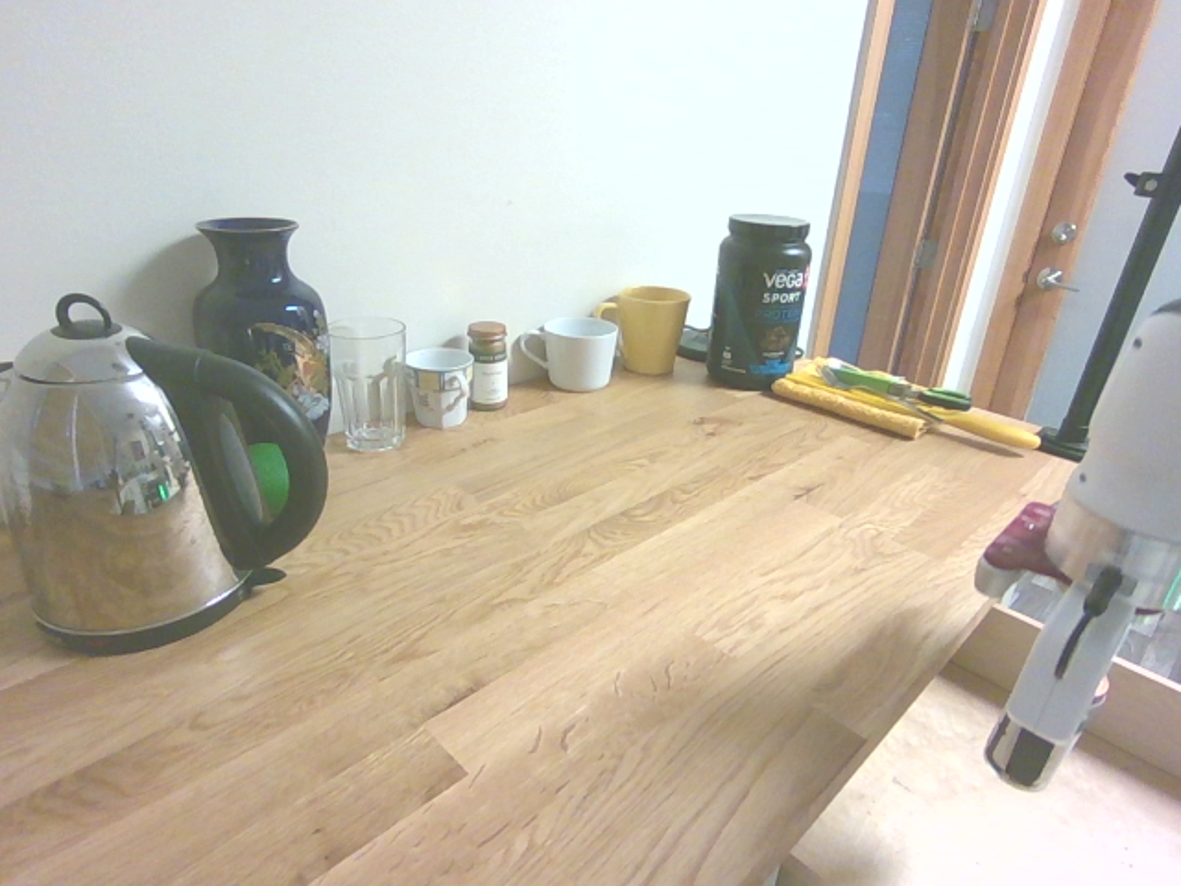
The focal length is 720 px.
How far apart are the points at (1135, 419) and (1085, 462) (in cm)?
4.9
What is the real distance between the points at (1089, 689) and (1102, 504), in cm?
10.6
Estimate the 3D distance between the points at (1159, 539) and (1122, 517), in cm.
2.1
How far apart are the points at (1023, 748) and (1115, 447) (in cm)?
23.4
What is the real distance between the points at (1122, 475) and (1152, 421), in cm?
3.6
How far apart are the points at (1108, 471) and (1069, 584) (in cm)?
8.4
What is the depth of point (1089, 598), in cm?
40.2
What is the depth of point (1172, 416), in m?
0.381
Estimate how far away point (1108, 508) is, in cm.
41.8
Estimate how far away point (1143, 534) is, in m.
0.410
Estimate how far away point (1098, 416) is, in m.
0.424
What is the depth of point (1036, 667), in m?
0.417
